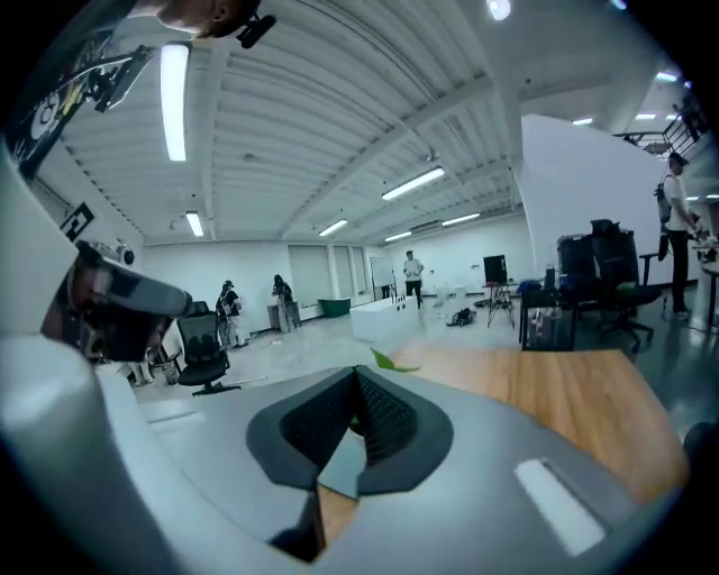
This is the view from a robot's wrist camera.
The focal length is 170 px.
How far is the surface at (272, 153) from where the picture was taken in centimetres? Roughly is fine. Say it as you would aloud.
One hundred seventy centimetres
what depth is the surface at (266, 261) at
[centimetres] Roughly is fine. Say it as you would aloud.
Four hundred fifty-eight centimetres
What is the depth value of the surface at (371, 179) in centimetres? Roughly is fine. Say it as you would aloud.
Two hundred seventy-five centimetres
How far off is the surface at (267, 264) from whoever took this picture in centimetres? Roughly is fine. Say it as you would aloud.
Four hundred fifty-nine centimetres
Based on this photo, what's the distance between the surface at (267, 264) and the surface at (318, 154) in centimetres? Roughly is fine. Say it as you would aloud.
Three hundred fifty-nine centimetres
From the camera, how far is the surface at (508, 336) in centimetres? Roughly is fine. Say it as you would aloud.
Two hundred one centimetres
